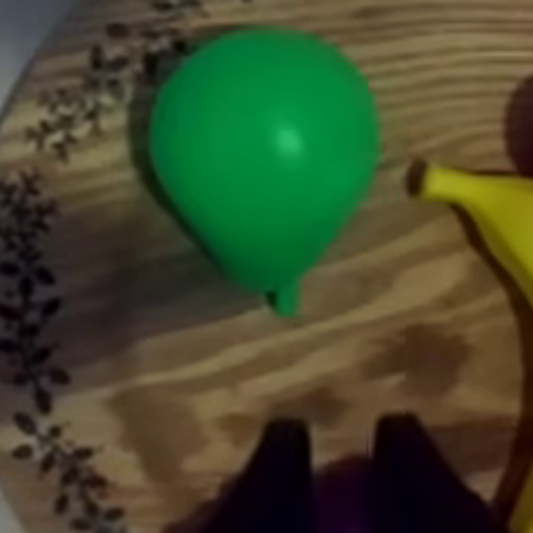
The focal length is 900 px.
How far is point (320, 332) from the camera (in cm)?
32.7
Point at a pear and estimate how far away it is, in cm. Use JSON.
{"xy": [263, 137], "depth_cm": 25.7}
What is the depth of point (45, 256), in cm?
29.5
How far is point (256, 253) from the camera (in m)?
0.281
